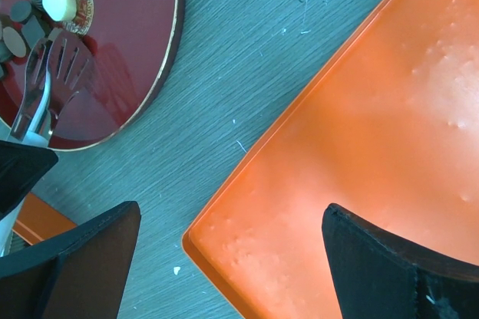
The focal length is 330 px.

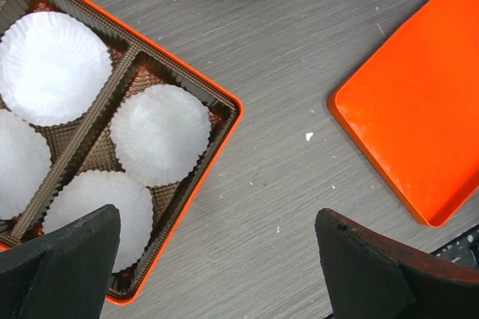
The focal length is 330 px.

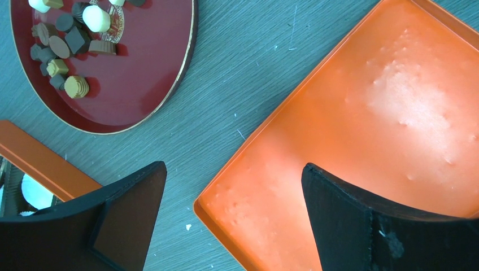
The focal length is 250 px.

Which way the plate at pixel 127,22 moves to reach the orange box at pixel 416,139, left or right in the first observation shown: right.
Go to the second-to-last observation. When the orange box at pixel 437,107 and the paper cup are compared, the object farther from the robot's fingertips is the orange box.
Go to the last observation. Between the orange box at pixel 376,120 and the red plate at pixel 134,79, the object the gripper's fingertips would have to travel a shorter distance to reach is the orange box.
